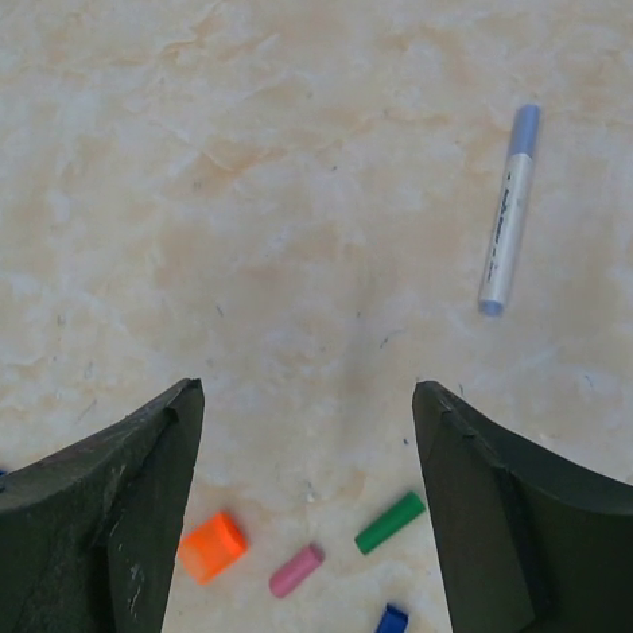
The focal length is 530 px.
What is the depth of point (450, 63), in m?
0.320
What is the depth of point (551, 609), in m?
0.068
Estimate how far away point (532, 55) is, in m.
0.313
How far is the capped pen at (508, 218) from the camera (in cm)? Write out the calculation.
Physical span ≈ 12.4 cm
Opposite edges: (489, 316), (532, 105)
Apparent span = √((532 − 489)² + (316 − 105)²) = 215 px
Distance from the camera = focal length × physical span ÷ apparent span = 530 × 12.4 ÷ 215 = 30.6 cm
